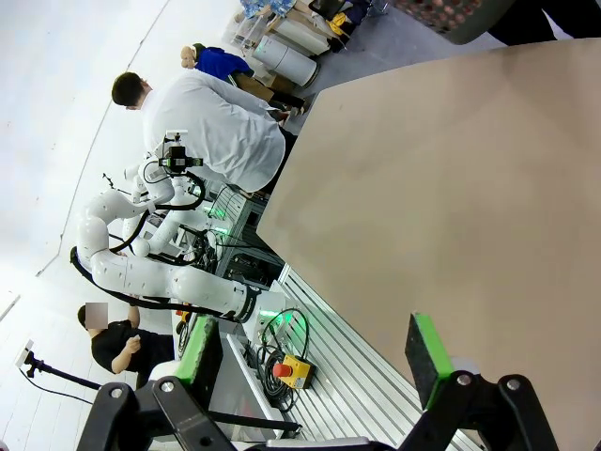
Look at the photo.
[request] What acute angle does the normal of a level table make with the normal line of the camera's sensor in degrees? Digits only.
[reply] 65
